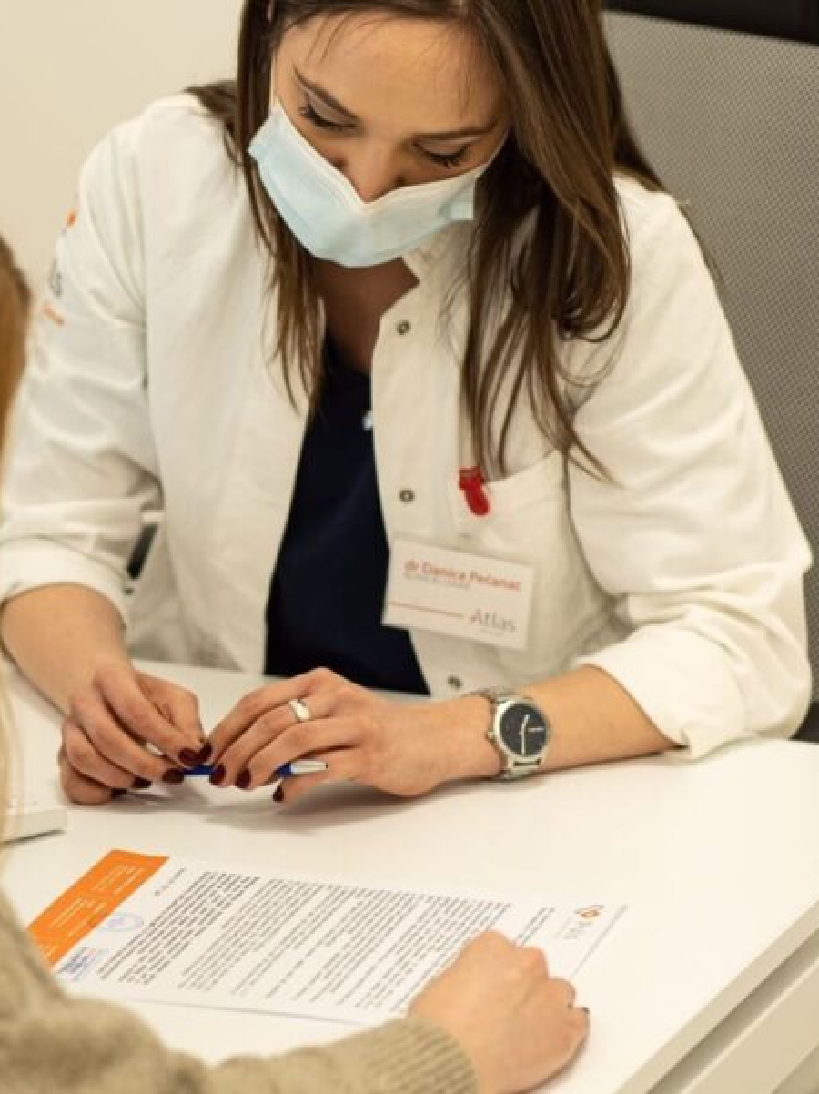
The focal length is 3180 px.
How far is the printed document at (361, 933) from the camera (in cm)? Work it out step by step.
Opposite edges: (35, 917), (575, 977)
Physical size ~ 31.5 cm
Size in the image = sqrt((575 - 35)**2 + (977 - 917)**2) = 543 px
Distance = focal length * physical size / size in the image = 3180 * 31.5 / 543 = 184.5 cm
